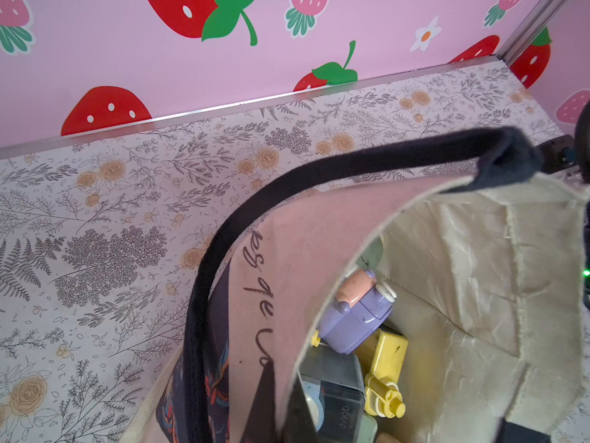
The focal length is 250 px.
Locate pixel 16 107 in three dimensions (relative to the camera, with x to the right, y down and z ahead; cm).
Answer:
(-41.4, -16.0, 35.2)

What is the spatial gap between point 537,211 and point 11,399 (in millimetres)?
531

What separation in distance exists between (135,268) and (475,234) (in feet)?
1.295

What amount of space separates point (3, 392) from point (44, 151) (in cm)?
33.1

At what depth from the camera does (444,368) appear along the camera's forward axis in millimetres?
235

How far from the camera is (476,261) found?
0.199 meters

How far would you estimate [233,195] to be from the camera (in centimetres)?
40.2

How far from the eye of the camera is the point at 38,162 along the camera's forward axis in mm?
385

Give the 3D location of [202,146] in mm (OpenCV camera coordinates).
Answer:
(-165, -123, 432)

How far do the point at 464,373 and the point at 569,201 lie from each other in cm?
16.1

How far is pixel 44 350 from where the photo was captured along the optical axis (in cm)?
29.1

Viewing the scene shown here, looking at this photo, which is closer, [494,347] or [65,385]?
[494,347]

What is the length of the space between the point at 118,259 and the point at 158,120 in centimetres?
24.4

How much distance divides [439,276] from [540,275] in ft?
0.237

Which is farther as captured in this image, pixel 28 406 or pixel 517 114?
pixel 517 114

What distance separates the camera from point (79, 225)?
354 mm

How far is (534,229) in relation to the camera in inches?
6.15

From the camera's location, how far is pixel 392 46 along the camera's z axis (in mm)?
512

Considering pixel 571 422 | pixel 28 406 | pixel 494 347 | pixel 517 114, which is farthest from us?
pixel 517 114

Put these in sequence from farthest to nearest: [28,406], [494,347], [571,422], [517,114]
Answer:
1. [517,114]
2. [571,422]
3. [28,406]
4. [494,347]

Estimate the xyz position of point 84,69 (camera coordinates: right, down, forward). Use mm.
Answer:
(-304, -205, 349)

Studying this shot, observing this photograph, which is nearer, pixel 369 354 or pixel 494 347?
pixel 494 347

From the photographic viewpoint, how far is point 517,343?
201mm
